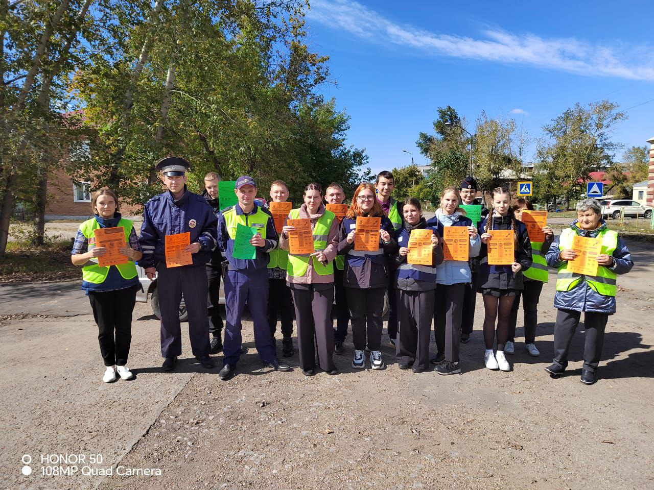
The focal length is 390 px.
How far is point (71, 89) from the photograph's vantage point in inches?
456

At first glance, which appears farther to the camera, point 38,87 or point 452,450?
point 38,87

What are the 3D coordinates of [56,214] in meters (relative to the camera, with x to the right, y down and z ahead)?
(-23.31, -2.67, 33.75)

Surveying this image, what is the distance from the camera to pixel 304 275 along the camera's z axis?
4168 mm

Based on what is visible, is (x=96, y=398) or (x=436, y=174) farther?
(x=436, y=174)

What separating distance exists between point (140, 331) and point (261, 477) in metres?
3.98

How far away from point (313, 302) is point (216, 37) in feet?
36.9

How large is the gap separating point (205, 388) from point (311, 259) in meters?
1.70

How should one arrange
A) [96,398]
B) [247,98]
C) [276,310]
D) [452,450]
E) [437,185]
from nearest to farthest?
[452,450]
[96,398]
[276,310]
[247,98]
[437,185]

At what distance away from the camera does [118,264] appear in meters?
3.91

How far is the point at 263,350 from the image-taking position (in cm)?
440

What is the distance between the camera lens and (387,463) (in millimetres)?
2789

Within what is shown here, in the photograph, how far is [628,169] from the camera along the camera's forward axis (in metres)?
57.9

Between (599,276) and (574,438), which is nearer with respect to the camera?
(574,438)

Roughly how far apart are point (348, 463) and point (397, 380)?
149 cm

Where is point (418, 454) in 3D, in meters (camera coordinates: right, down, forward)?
(0.68, 1.55, 2.90)

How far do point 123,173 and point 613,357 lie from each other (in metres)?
11.8

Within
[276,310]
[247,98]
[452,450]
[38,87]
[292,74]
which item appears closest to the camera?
[452,450]

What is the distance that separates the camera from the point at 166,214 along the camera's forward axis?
4.16m

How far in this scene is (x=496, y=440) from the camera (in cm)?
307

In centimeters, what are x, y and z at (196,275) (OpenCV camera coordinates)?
(-142, 33, 427)

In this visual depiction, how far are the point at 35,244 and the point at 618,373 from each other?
1644 cm

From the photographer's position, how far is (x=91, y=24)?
36.6 ft
